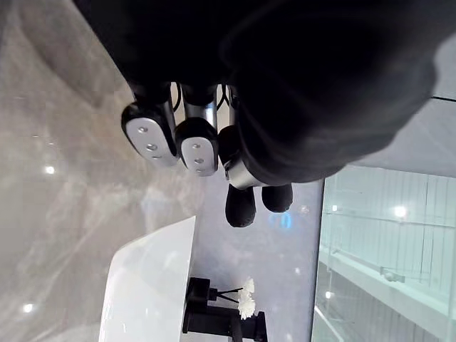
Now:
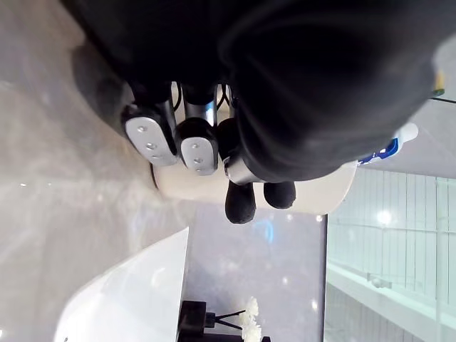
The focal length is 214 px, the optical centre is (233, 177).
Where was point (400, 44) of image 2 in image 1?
on the gripper
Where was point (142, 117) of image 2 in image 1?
moved
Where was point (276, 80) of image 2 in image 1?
on the gripper
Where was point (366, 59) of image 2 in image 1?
on the gripper
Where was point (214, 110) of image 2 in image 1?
on the gripper
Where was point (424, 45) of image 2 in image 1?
on the gripper
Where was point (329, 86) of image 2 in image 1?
on the gripper
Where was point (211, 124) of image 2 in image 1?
on the gripper
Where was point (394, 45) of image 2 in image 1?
on the gripper
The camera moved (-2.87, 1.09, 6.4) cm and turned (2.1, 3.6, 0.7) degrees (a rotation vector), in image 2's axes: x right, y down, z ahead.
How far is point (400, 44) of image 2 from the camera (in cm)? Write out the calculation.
In image 1: it moves with the camera, so can't triangulate
Depth by eye ≈ 4.6 cm
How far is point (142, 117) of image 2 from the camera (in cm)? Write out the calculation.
In image 1: it moved, so can't triangulate
Depth by eye ≈ 8.5 cm
